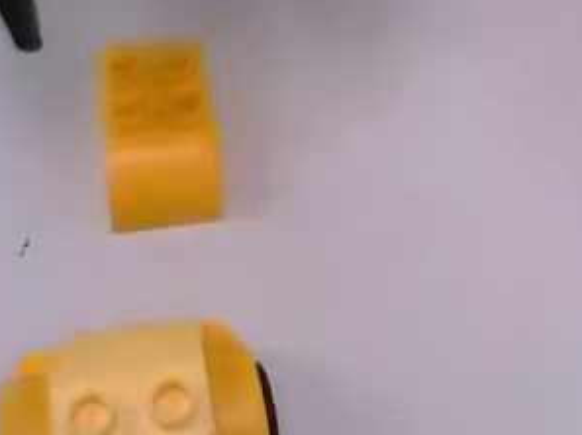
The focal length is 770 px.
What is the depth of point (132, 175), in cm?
20.8
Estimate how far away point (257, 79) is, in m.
0.256
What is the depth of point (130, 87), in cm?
22.0
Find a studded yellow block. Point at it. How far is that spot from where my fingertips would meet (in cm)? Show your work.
Where the fingertips would meet: at (301, 412), depth ≈ 9.5 cm
Studded yellow block: at (161, 142), depth ≈ 21.1 cm
Ahead = object depth − fingertip depth = 21.1 − 9.5 = 11.6 cm
Right of the fingertips ≈ -3.7 cm
Down from the fingertips ≈ -3.2 cm
Distance = √(ahead² + right² + down²) = √(11.6² + (-3.7)² + (-3.2)²) = 12.6 cm
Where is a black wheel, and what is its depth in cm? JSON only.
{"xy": [269, 404], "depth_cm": 17.4}
